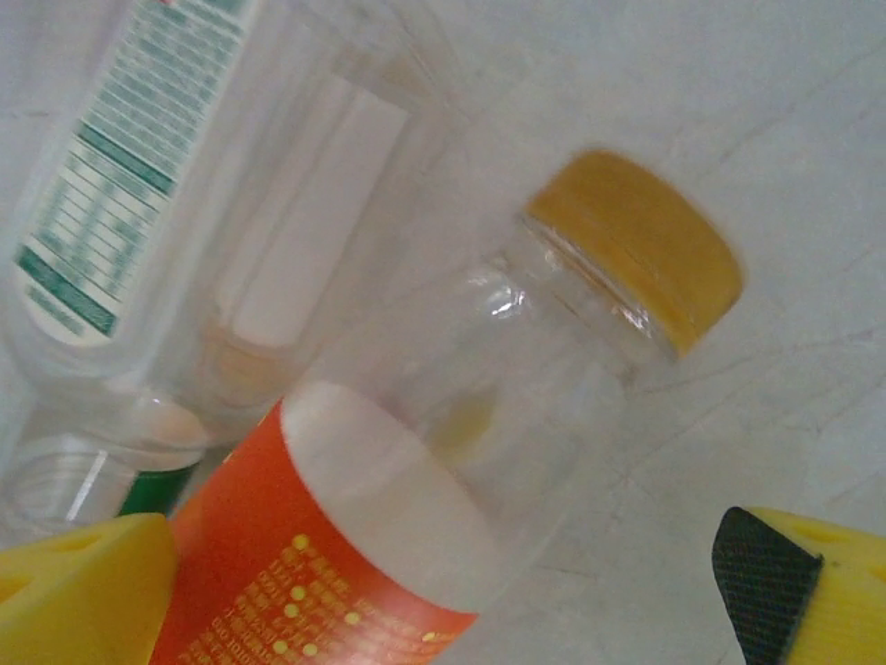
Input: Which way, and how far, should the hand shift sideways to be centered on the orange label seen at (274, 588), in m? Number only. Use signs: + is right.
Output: -0.027
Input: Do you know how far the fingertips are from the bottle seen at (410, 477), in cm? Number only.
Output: 1.3
